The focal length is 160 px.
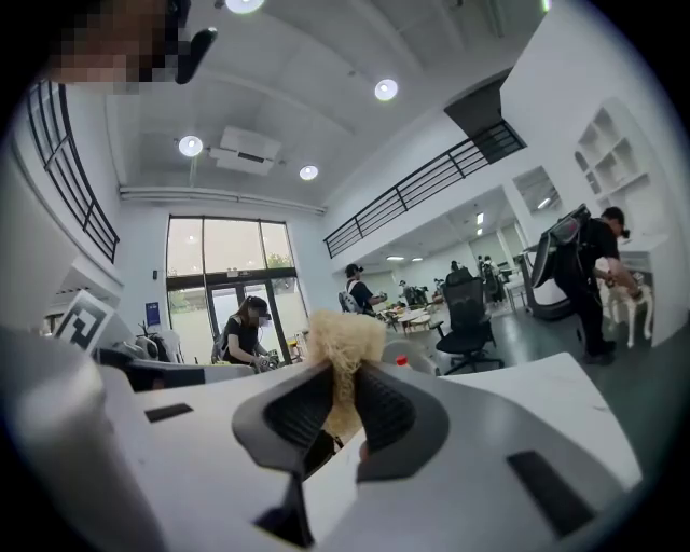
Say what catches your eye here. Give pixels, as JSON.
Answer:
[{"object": "fluffy beige scrub sponge", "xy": [343, 339]}]

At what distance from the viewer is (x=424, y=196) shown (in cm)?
340.2

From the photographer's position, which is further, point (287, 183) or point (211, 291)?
point (287, 183)

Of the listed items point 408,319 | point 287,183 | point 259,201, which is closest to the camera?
point 408,319

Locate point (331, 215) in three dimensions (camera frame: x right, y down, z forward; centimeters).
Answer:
(-53.0, -227.5, 545.3)

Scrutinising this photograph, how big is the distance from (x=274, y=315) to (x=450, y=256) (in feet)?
21.705

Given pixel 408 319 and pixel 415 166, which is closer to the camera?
pixel 408 319

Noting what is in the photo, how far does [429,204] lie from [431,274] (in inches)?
150.27

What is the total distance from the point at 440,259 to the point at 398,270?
1.827 metres

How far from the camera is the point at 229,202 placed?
11.934ft

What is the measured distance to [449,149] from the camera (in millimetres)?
2734

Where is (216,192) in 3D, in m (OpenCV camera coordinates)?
(-3.225, -2.170, 3.101)

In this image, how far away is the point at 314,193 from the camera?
220.83 inches

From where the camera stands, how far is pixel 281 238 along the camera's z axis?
4.918 meters

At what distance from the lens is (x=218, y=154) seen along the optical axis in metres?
2.527

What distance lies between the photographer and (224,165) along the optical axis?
283.2cm

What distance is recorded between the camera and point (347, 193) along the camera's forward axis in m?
4.886

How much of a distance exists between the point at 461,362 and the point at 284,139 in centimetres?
603.0
